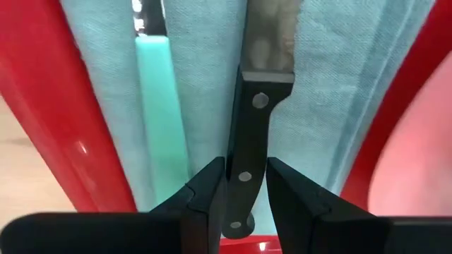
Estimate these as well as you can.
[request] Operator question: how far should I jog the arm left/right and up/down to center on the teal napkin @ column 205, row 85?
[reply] left: 2cm and up: 4cm
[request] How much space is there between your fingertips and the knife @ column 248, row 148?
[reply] 2cm
